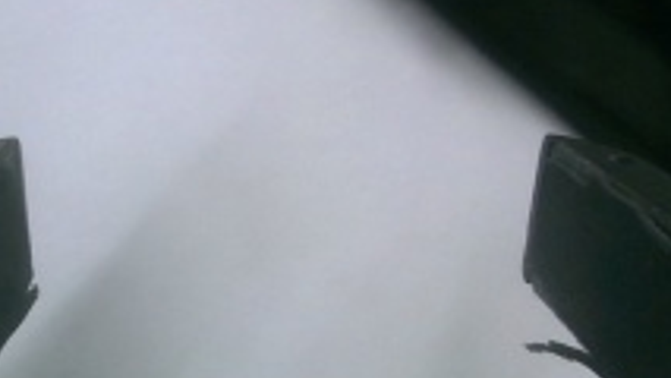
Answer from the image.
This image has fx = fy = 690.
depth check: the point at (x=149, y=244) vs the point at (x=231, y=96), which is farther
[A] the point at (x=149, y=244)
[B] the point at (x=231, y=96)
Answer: B
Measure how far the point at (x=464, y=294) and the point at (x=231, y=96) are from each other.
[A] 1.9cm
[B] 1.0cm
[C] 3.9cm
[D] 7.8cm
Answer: D
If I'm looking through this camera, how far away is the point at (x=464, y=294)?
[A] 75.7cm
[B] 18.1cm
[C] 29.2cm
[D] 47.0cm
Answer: B
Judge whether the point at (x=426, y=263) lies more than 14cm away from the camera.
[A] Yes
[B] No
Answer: A
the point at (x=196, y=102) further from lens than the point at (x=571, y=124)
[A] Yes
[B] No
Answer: B
